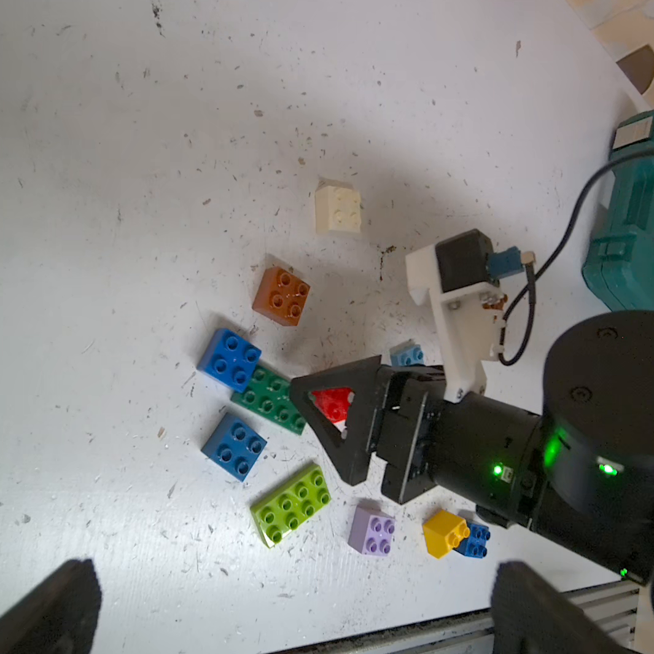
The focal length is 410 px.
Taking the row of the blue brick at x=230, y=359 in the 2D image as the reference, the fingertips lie below it.
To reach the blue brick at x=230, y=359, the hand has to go left.
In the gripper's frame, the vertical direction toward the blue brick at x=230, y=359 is down.
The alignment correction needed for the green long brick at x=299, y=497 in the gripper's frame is 0.003 metres to the right and 0.152 metres down.
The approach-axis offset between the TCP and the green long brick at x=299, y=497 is 0.175 metres.
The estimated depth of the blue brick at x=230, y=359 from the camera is 0.283 metres.
